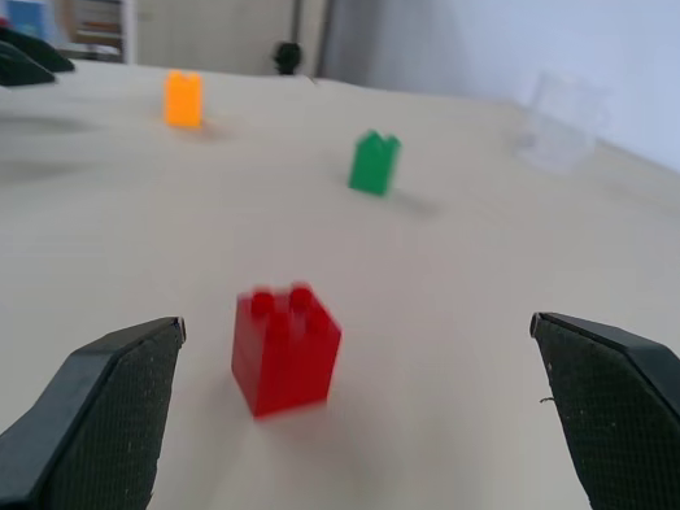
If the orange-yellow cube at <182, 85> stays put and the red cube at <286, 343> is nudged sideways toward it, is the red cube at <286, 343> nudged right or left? Left
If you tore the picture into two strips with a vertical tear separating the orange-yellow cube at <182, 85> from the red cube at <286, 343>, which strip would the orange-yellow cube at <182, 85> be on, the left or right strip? Left
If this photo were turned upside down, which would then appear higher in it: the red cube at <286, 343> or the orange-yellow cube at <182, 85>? The red cube
